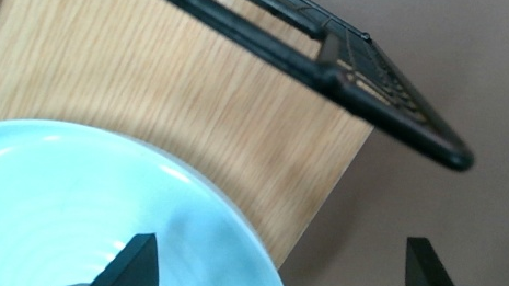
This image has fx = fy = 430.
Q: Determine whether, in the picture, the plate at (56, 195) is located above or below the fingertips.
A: above
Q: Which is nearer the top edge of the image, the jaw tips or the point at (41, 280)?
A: the jaw tips
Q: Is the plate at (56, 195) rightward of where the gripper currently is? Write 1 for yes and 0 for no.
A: 0
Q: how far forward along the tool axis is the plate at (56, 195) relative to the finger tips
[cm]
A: 0.6
